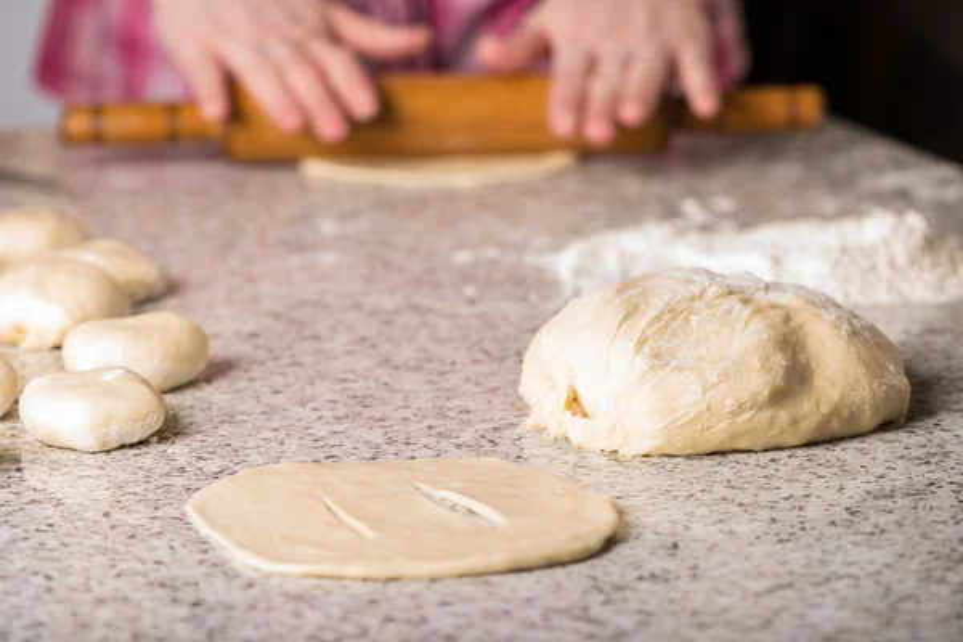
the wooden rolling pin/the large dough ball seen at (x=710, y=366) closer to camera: The large dough ball.
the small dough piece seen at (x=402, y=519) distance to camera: 65 centimeters.
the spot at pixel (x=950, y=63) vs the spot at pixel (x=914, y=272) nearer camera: The spot at pixel (x=914, y=272).
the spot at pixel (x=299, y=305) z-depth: 86 centimeters.
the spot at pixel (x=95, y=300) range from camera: 80 centimeters.
